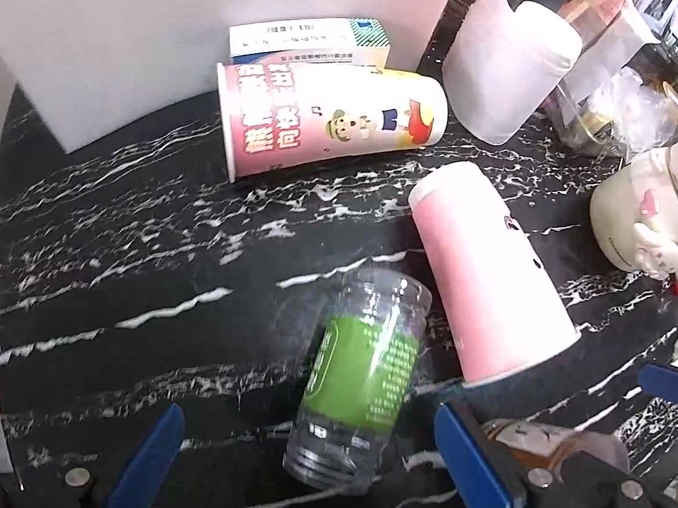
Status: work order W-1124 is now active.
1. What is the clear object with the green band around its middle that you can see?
It is a clear plastic bottle.
2. How broad is the green label seen at [361, 378]?
5.4 centimeters
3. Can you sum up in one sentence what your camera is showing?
Cups, bottles and other small items sit on a dark, white-veined surface, with parts of a gripper visible at the bottom edge.
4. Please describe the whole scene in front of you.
I see a black surface with white marble-like veins, with a clear bottle, a pink cup and a printed paper cup lying on it. Behind them are a small box and a white object, with a cream-coloured container and some clutter off to the right. Blue and black gripper parts show along the bottom, near a second bottle lying on its side.
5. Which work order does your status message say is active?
W-1124
